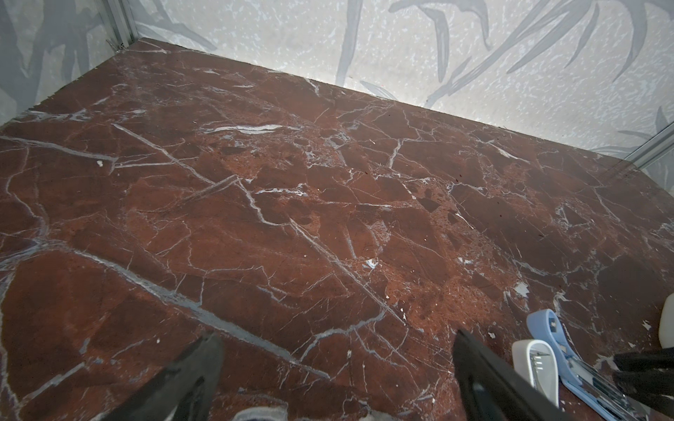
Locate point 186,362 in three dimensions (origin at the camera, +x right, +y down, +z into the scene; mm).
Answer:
(-48, 46, 76)

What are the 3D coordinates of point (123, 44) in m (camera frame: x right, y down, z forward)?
(-0.370, -0.268, 0.412)

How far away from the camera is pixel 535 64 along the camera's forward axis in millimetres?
480

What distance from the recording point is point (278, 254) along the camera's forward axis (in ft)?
0.712

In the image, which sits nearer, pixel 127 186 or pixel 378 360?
pixel 378 360

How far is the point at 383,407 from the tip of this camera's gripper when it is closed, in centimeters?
11.1

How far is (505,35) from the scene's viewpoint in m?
0.446

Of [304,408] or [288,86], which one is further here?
[288,86]

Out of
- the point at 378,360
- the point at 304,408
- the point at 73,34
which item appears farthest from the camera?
the point at 73,34

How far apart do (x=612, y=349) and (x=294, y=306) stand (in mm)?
323

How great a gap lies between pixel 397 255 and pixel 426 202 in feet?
0.328

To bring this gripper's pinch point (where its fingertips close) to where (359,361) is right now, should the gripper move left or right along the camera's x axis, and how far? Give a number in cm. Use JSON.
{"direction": "right", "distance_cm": 1.9}

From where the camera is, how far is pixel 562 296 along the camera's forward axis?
268 millimetres

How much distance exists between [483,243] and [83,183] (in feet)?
1.380

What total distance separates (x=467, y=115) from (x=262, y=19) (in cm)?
47.0

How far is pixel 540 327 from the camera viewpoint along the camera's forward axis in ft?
0.632

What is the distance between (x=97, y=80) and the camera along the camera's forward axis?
0.306 m

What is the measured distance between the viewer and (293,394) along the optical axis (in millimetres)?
158

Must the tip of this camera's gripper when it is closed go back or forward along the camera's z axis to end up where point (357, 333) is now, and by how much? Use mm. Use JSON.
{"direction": "forward", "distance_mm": 97}

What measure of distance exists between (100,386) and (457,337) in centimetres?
19.8

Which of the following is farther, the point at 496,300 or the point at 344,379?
the point at 496,300

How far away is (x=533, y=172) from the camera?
0.437 meters

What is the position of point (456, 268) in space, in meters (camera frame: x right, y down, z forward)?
(0.130, 0.060, 0.255)

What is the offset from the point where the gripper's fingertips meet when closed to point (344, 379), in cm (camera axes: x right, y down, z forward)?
(0.7, 6.3, 7.6)

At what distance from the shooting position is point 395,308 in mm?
211

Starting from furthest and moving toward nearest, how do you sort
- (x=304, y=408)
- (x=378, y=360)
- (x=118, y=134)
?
1. (x=118, y=134)
2. (x=378, y=360)
3. (x=304, y=408)

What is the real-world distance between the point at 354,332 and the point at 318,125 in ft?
0.908
